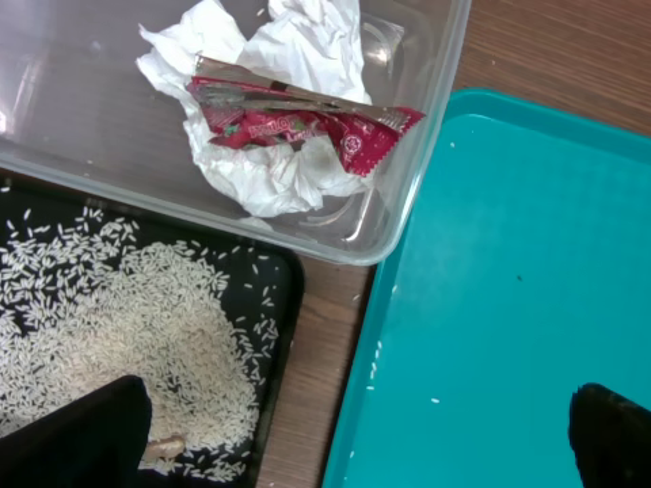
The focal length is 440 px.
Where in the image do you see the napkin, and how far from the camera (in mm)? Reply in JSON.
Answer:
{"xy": [267, 56], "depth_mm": 264}

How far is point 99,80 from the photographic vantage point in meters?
0.315

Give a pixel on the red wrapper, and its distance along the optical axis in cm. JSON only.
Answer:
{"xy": [294, 124], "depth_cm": 25.6}

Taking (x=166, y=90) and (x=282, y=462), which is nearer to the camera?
(x=166, y=90)

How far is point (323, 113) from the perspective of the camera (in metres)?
0.220

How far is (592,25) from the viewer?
32.4cm

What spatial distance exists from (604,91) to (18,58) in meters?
0.424

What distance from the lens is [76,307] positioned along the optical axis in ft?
1.020

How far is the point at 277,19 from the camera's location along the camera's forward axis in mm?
260

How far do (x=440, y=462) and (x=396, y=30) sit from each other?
32.0cm

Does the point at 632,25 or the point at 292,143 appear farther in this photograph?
the point at 632,25

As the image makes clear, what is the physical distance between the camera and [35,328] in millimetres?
310

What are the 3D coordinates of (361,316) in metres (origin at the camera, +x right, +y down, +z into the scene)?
(0.027, 0.053, 0.320)

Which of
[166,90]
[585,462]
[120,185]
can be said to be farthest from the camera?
[120,185]

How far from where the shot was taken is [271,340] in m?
0.315

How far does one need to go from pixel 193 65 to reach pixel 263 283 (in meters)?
0.147

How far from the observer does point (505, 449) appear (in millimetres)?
319

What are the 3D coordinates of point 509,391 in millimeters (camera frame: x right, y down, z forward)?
(138, 110, 319)

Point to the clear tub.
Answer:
(429, 136)

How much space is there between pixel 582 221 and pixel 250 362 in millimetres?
268
